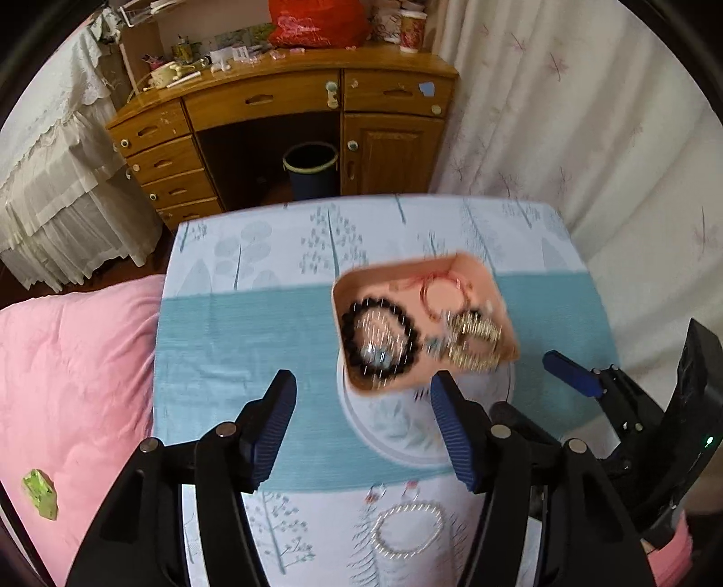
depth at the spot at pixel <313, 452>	0.249 meters
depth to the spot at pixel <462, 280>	0.327 meters
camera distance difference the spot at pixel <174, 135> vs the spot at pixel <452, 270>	0.319 meters
